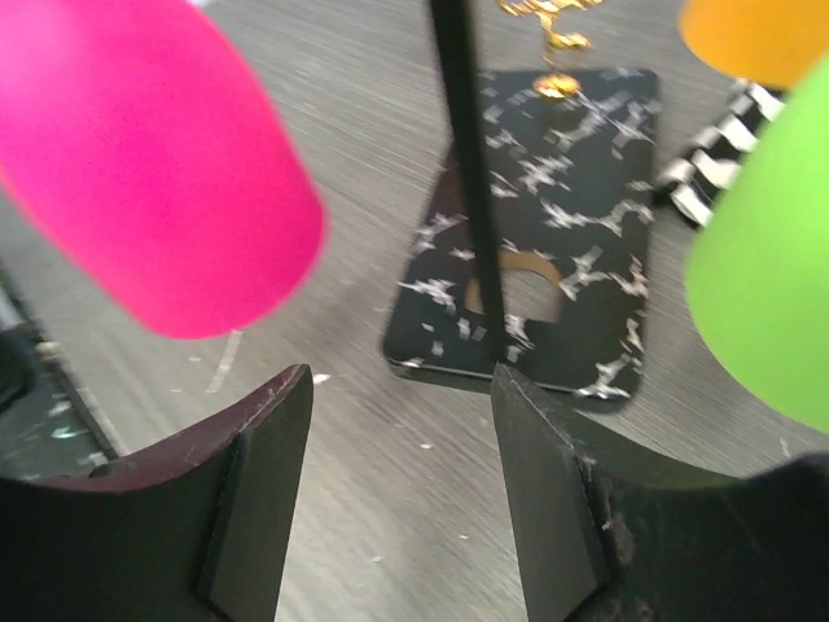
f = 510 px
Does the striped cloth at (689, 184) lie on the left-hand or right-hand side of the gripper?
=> Right.
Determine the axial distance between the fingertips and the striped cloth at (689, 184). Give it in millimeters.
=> 174 mm.
